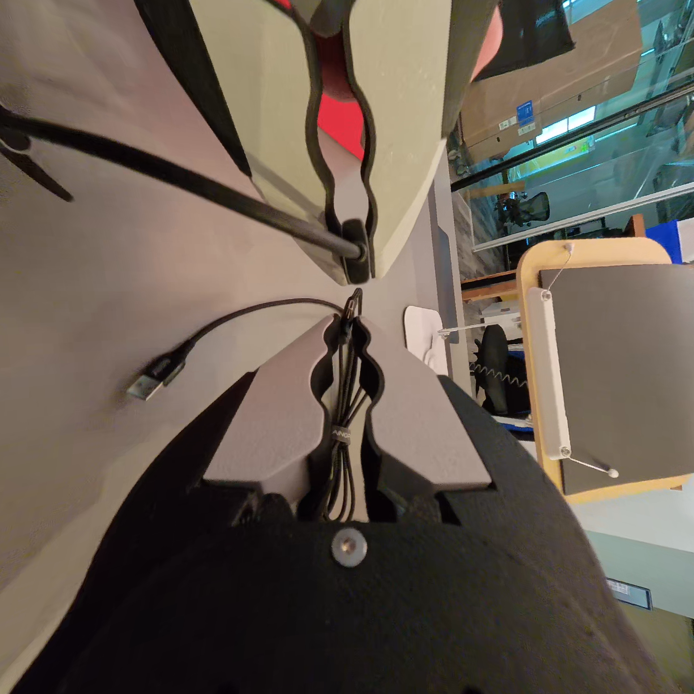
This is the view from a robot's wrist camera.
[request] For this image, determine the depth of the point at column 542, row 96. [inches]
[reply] 110.4 in
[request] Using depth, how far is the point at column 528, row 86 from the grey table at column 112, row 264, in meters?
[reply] 4.159 m
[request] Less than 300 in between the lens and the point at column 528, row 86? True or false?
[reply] true
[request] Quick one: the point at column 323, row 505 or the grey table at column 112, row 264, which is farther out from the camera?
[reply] the grey table at column 112, row 264
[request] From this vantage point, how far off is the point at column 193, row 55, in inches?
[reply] 3.1 in
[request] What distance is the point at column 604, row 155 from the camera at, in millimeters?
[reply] 4236 mm
